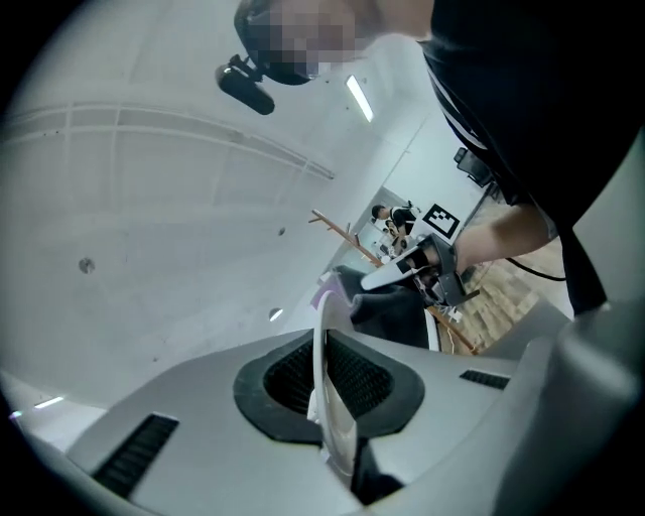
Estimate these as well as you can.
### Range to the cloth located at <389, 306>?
0.20 meters

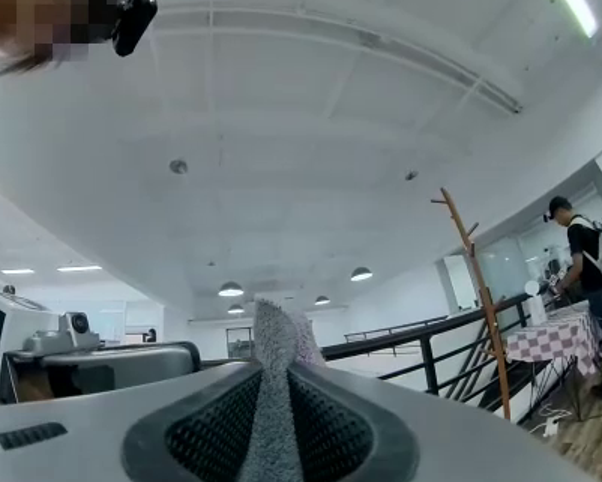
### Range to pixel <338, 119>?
2.89 meters

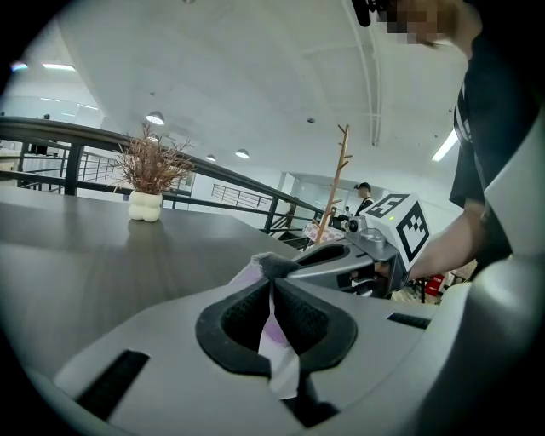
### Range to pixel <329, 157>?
3.69 meters

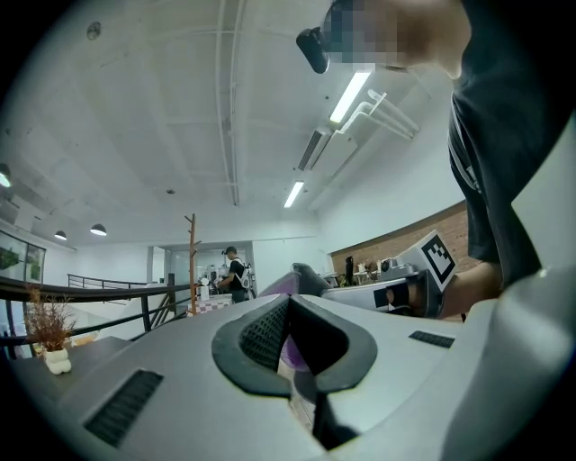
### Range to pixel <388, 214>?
2.49 meters

